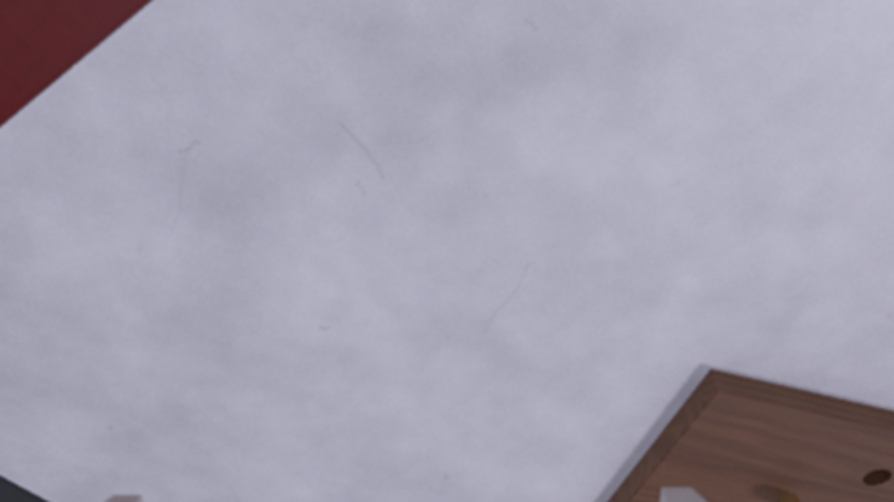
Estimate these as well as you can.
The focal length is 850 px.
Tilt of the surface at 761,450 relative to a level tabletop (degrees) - 0°
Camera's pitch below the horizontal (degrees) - 50°
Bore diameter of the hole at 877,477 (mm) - 12 millimeters
